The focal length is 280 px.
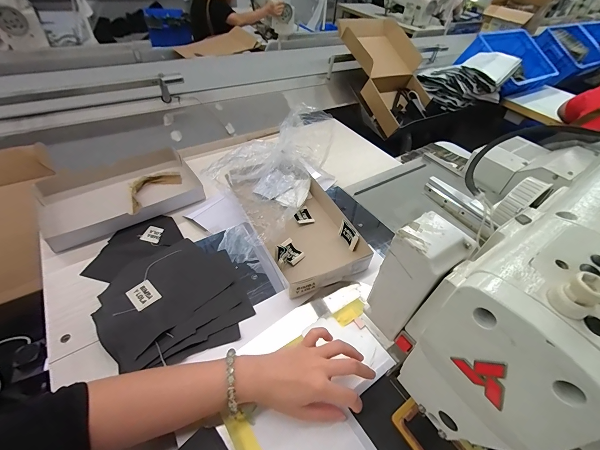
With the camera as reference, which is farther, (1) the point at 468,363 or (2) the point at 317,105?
(2) the point at 317,105

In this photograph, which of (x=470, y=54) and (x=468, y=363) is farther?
(x=470, y=54)

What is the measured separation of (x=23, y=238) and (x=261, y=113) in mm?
867

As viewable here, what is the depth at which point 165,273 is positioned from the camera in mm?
458

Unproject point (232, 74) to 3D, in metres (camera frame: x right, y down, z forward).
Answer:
(-0.292, -0.650, 1.219)

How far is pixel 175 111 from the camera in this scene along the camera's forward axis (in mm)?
1023

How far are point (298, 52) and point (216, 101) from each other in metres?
0.678

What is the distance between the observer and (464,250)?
21.5 centimetres

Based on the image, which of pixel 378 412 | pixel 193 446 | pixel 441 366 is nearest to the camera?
pixel 441 366

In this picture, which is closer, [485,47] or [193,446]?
[193,446]

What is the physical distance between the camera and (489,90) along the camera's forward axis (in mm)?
1372

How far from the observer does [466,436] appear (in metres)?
0.240

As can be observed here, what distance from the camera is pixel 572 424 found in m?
0.156

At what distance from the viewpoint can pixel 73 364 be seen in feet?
1.238

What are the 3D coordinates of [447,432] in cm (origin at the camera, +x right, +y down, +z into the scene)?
(13.5, 19.1, 25.9)

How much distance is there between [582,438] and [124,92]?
3.841 feet

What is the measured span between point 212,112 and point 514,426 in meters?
1.162

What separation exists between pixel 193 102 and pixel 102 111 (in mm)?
291

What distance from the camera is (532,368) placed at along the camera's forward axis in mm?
164

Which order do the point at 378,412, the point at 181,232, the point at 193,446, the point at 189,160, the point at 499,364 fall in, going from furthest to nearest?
1. the point at 189,160
2. the point at 181,232
3. the point at 378,412
4. the point at 193,446
5. the point at 499,364

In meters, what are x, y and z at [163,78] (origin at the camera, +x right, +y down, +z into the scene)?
(-0.469, -0.504, 0.968)

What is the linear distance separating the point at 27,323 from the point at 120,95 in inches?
27.21

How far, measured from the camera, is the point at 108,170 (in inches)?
25.21
